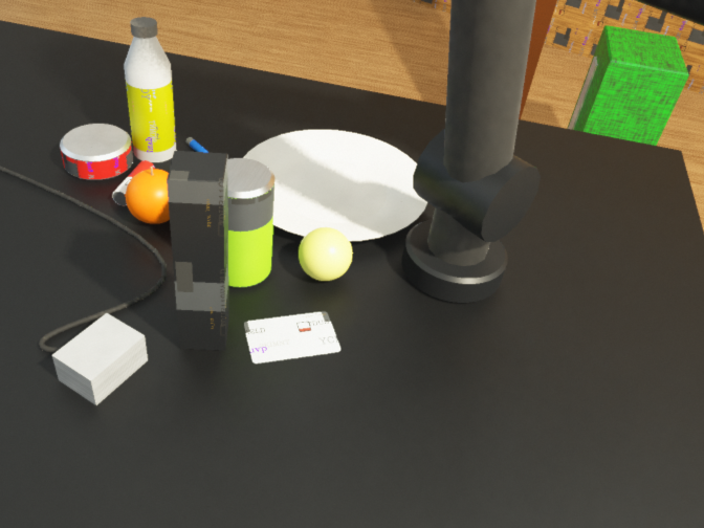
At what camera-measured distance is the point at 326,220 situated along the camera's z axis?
0.80 m

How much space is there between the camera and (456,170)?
0.65 m

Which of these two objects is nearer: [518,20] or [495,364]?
[518,20]

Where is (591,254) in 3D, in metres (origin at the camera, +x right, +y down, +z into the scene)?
(0.279, -0.012, 0.819)

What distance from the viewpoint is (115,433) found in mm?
560

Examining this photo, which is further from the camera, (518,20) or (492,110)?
(492,110)

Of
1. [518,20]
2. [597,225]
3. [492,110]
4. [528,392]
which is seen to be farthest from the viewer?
[597,225]

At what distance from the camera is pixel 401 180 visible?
0.87 m

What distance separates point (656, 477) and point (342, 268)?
0.34 metres

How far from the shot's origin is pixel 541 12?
1.82 metres

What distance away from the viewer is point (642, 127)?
1.68 metres

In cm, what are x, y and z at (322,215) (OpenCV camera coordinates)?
(-3.6, -5.8, 81.1)

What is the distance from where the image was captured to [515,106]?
594 mm

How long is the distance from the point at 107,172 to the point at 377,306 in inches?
14.69

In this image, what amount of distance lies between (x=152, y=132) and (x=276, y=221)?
0.682ft

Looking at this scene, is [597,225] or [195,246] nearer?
[195,246]

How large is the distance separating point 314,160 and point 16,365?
45.3cm

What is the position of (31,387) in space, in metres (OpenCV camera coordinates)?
(-0.281, 0.108, 0.584)

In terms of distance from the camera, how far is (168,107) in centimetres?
82.7

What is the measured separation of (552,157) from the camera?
97.6cm

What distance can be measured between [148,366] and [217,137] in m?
0.41

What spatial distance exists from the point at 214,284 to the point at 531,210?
18.00 inches

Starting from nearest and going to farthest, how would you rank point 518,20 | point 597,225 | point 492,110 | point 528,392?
point 518,20
point 492,110
point 528,392
point 597,225
